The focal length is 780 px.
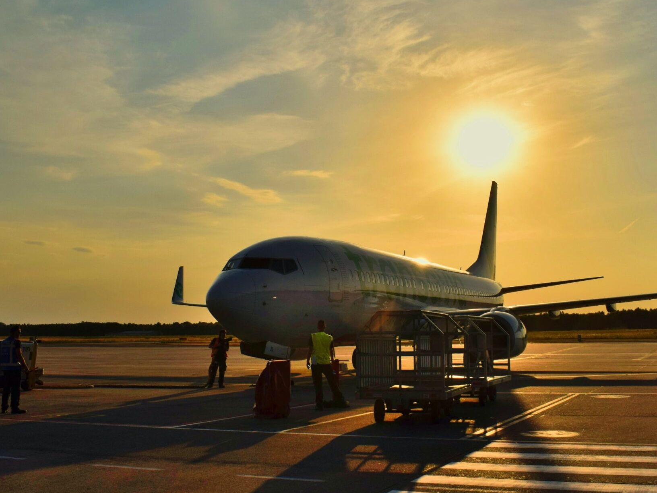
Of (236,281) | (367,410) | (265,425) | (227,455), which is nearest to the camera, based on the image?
(227,455)

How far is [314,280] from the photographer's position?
22024 mm

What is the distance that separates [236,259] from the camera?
22004 millimetres

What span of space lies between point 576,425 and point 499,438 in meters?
2.03

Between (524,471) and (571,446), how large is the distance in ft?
7.17

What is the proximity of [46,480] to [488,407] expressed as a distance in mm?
10111

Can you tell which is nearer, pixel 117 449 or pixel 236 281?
pixel 117 449

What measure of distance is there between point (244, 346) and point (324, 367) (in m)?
5.65

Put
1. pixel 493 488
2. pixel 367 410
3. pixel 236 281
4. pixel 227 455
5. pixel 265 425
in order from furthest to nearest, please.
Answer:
pixel 236 281 → pixel 367 410 → pixel 265 425 → pixel 227 455 → pixel 493 488

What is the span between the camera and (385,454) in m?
10.4

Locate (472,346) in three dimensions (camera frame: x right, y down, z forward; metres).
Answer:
(3.20, 2.21, 17.13)

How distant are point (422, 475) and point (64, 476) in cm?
413

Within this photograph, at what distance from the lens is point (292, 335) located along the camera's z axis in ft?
70.3

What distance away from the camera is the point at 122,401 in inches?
742

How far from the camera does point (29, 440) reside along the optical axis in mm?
12155

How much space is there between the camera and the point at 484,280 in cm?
4165

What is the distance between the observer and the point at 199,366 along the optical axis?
119ft

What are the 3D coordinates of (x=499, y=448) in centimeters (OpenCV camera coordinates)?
(238, 280, 1072)

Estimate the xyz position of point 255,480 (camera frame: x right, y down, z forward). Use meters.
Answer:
(-0.82, 2.61, 8.71)

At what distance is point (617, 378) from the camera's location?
24233mm

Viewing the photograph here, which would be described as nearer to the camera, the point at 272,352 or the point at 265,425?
the point at 265,425

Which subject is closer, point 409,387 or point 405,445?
point 405,445

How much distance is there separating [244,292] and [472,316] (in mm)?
5981
